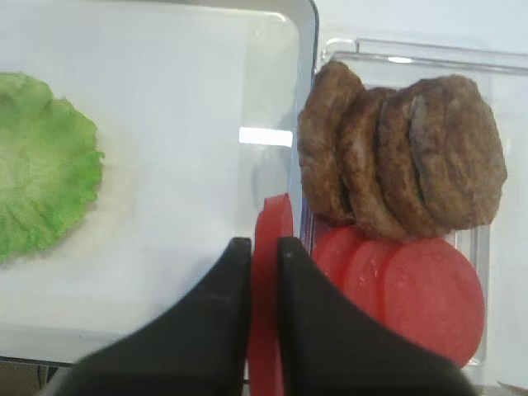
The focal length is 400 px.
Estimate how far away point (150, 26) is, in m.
0.28
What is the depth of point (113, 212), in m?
0.27
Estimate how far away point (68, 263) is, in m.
0.27
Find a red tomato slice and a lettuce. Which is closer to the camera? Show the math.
Red tomato slice: pixel (338, 243), depth ≈ 22.2 cm
Lettuce: pixel (50, 158), depth ≈ 25.8 cm
Depths: 22.2 < 25.8
Answer: red tomato slice
